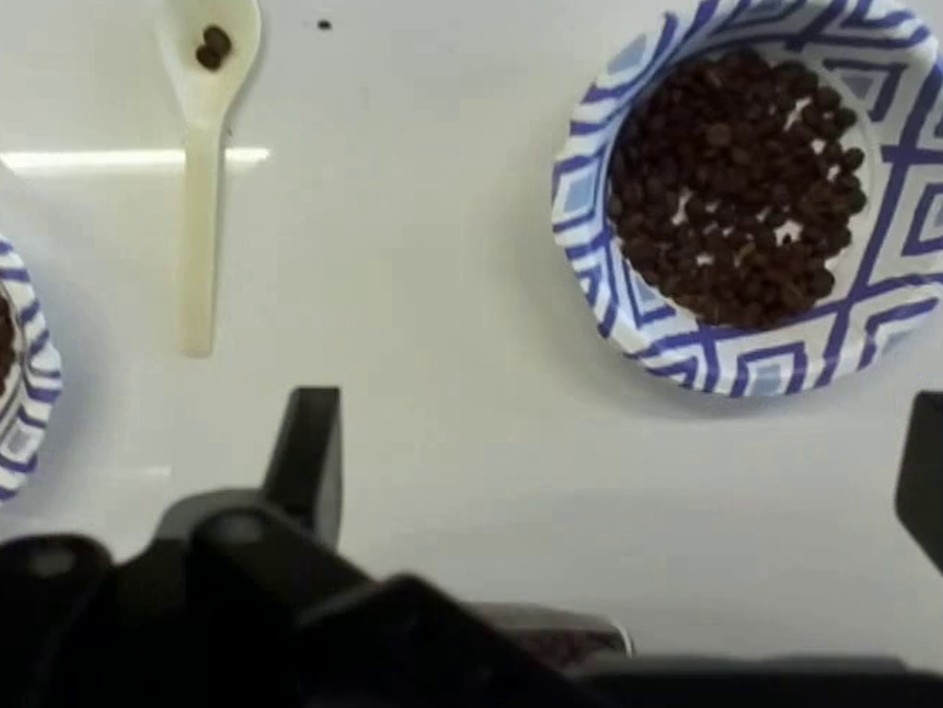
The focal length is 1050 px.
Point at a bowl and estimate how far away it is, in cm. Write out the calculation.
Pixel: (810, 17)
Endpoints: (691, 7), (854, 371)
Size in pixels = sqrt((854 - 691)**2 + (371 - 7)**2) = 399 px
Actual size ~ 14.4 cm
Depth = focal length * actual size / size in pixels = 1050 * 14.4 / 399 = 37.9 cm
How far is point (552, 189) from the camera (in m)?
0.36
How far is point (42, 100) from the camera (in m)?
0.39
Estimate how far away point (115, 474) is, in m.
0.43
